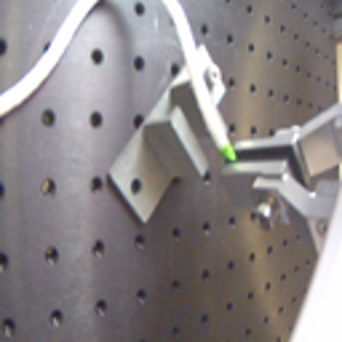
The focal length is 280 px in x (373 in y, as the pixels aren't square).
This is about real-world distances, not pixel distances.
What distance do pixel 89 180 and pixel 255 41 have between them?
0.152 meters

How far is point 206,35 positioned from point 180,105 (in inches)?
1.94

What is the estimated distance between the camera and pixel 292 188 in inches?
3.84

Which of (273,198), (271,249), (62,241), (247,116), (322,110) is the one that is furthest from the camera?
(322,110)

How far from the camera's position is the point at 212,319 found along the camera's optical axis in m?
0.189

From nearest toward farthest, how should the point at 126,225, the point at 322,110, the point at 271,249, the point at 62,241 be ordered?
the point at 62,241 → the point at 126,225 → the point at 271,249 → the point at 322,110

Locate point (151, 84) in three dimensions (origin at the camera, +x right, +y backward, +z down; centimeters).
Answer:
(-1.3, -15.4, -3.7)

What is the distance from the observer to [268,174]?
109mm

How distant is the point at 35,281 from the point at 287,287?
22.0 centimetres

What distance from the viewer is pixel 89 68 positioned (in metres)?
0.133

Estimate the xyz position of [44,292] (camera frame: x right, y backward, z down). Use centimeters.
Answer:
(-6.3, -12.2, 4.4)

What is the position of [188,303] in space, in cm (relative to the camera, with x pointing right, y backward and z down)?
(1.0, -17.5, 6.3)

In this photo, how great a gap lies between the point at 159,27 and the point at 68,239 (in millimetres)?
101

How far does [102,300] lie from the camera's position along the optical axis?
0.488 ft

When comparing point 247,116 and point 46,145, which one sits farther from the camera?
point 247,116

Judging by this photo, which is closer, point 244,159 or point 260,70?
point 244,159

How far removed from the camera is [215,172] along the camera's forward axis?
0.606ft

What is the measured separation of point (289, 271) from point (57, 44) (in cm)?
24.0

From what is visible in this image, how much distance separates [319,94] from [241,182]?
8.29 inches

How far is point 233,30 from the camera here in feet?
0.633

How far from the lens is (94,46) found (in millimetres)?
134

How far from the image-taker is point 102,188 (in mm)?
140

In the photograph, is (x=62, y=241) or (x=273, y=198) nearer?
(x=273, y=198)
